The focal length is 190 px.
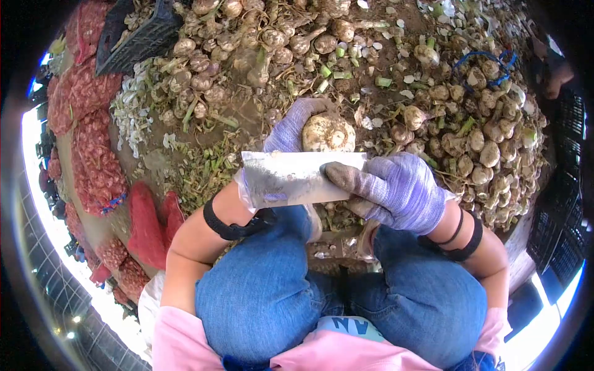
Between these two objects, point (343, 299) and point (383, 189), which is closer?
point (383, 189)

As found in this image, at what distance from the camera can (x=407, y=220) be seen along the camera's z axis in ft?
0.591

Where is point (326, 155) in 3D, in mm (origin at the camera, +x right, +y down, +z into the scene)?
(20, -27, 179)

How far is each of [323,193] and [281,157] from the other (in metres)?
0.052

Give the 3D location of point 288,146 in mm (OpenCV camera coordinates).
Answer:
(-17, -37, 184)

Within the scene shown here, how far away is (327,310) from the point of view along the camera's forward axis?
12.11 inches

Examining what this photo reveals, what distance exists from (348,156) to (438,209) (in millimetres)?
123

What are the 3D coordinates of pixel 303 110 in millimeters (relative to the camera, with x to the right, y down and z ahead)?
(-2, -74, 182)

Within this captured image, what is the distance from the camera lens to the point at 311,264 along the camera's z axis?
0.475m

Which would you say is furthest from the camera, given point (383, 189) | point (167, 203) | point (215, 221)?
point (167, 203)

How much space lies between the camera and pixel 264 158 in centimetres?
15.8

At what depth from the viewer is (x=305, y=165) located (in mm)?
172

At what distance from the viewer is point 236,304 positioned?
5.30 inches

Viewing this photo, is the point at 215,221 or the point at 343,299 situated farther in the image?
the point at 343,299

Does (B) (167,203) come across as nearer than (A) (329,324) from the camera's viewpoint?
No

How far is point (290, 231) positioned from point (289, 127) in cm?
21.0

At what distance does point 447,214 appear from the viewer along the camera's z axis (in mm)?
182

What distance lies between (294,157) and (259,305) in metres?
0.139

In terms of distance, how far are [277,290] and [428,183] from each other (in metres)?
0.197

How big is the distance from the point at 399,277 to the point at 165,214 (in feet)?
2.776

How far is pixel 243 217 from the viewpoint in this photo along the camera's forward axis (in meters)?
0.235

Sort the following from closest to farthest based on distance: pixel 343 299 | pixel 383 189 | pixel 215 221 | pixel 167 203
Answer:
1. pixel 383 189
2. pixel 215 221
3. pixel 343 299
4. pixel 167 203

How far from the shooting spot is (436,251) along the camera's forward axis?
213 mm
